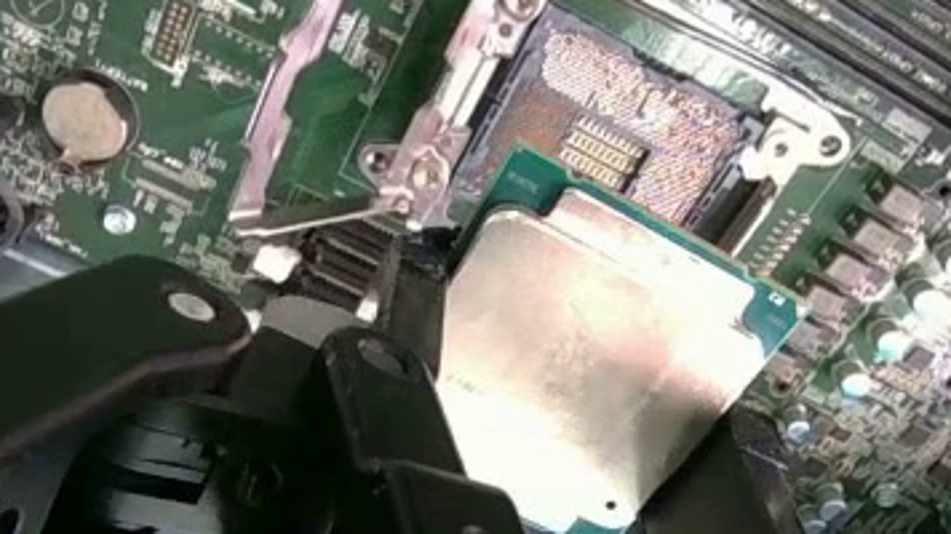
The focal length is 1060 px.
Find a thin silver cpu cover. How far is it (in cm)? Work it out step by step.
Location: (599, 335)
Edge pixels: (462, 263), (699, 441)
Span in the image = √((699 - 462)² + (441 - 263)²) = 296 px
True span ≈ 4.3 cm
Distance = focal length · true span / span in the image = 1060 · 4.3 / 296 = 15.4 cm
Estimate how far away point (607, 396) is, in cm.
14.8
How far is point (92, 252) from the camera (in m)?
0.277
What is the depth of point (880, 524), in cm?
32.1
